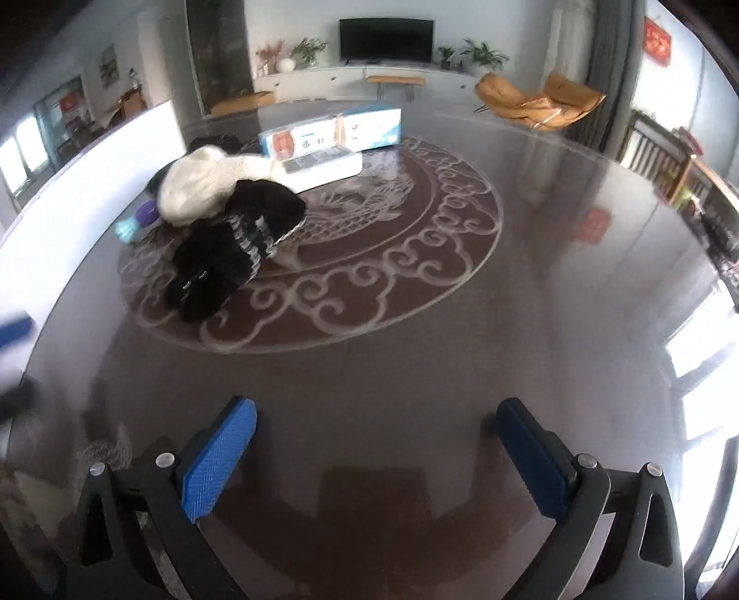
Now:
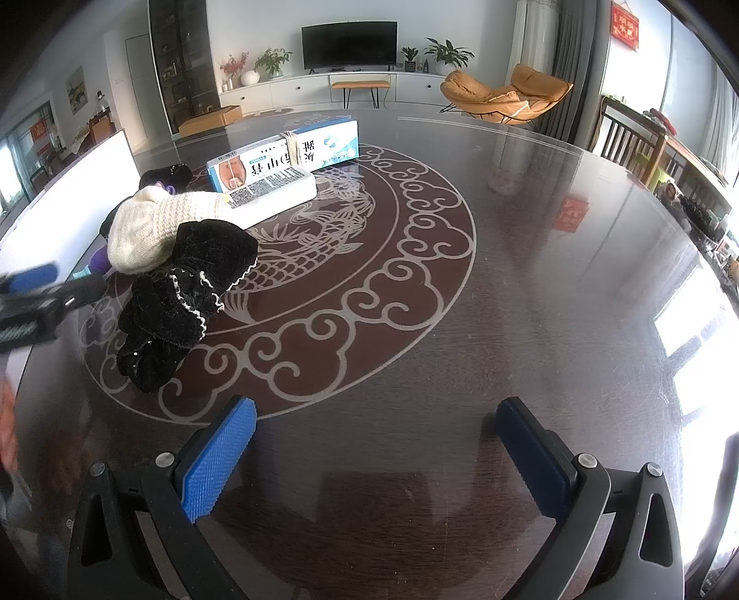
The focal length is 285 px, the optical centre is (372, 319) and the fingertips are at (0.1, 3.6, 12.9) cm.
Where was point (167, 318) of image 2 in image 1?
[224, 254]
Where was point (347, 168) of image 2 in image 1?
[387, 153]
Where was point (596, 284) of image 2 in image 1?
[612, 299]
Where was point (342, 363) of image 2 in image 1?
[380, 305]
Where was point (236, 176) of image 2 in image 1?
[286, 148]
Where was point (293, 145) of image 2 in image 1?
[340, 126]
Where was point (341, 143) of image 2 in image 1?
[384, 129]
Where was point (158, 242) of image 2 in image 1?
[212, 196]
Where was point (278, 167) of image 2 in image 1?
[325, 144]
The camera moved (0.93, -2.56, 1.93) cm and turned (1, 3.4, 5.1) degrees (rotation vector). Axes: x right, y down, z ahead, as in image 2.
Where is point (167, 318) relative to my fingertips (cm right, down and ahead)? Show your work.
Match in image 1: (224, 254)
Lens distortion: too large to triangulate
Depth by eye ≈ 10.5 cm
Right of the camera ≈ -9.3 cm
Down from the camera ≈ 0.0 cm
Offset = (right, down, depth) − fingertips = (-9.3, 0.0, 10.5) − (0.1, 3.6, 12.9) = (-9.4, -3.6, -2.4) cm
Is that point where the fingertips would close? no
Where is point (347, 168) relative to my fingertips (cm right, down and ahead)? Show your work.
Match in image 1: (387, 153)
Lens distortion: too large to triangulate
Depth by eye ≈ 25.8 cm
Right of the camera ≈ -2.5 cm
Down from the camera ≈ -15.2 cm
Offset = (right, down, depth) − fingertips = (-2.5, -15.2, 25.8) − (0.1, 3.6, 12.9) = (-2.6, -18.8, 12.9) cm
Is that point where the fingertips would close? no
